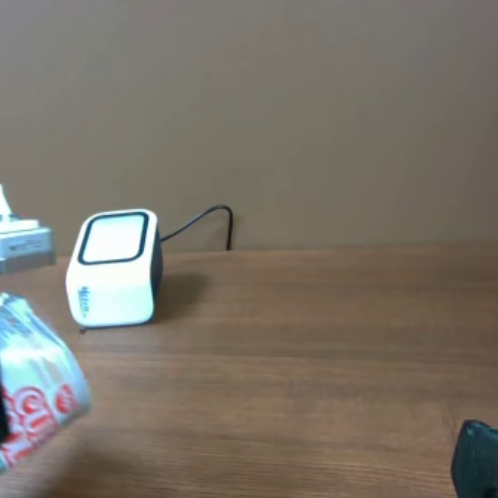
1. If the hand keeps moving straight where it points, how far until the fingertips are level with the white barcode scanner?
37.2 cm
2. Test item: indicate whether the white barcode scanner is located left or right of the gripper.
left
